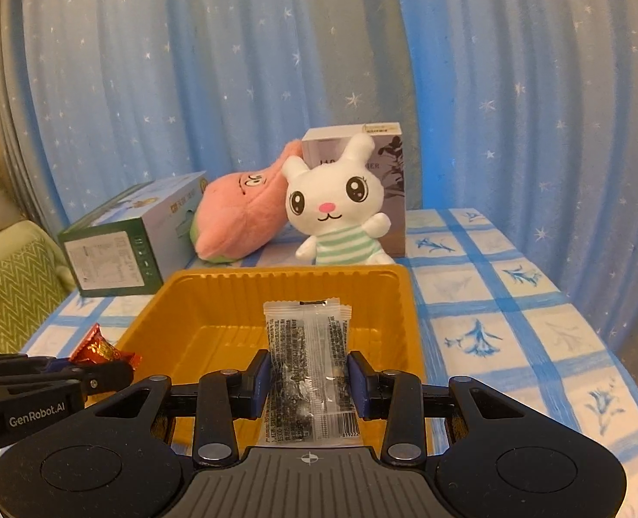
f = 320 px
- is the grey carton @ (390, 172) behind the golden plastic tray @ (232, 293) depth-wise
Answer yes or no.
- yes
- So how far away from us is the red candy @ (100, 352) in this picture? Roughly is fine. Spell it out.
- seventeen centimetres
- Judge whether pixel (308, 136) lies more than 70 centimetres away from the camera. Answer yes or no.
- no
- Which of pixel (543, 295) or pixel (315, 373) is the shorter distance from the camera?
- pixel (315, 373)
- Roughly how far is the grey carton @ (390, 172) from pixel (179, 56) in the actual scene? Roughly is fine. Spell it out.
- sixty-two centimetres
